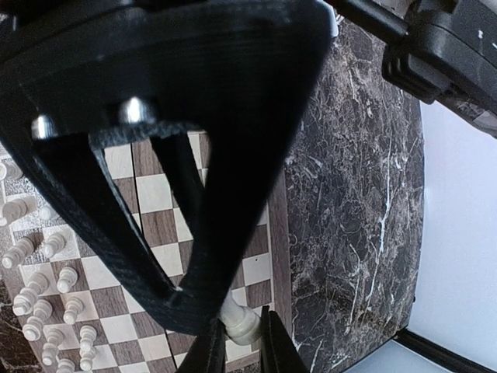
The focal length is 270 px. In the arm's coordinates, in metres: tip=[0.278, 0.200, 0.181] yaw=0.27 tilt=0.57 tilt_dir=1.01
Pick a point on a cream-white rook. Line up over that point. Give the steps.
Cream-white rook: pixel (42, 310)
Where the gripper would land: (170, 234)
Error right in the picture ≈ -0.126 m
Error up in the picture ≈ -0.057 m
Picture right, in the arm's axes = (cos(yaw), sin(yaw)) = (cos(0.27), sin(0.27)) = (0.964, 0.267)
Picture up, in the arm's axes = (-sin(yaw), cos(yaw)) = (-0.267, 0.964)
Move = error right × picture right + error up × picture up = -0.126 × (0.964, 0.267) + (-0.057) × (-0.267, 0.964) = (-0.106, -0.089) m
New position = tip + move = (0.278, 0.200) + (-0.106, -0.089) = (0.172, 0.111) m
Distance to move = √((-0.106)² + (-0.089)²) = 0.138 m
Lined up before the move (within 0.02 m)? 0.138 ≥ 0.02, so no
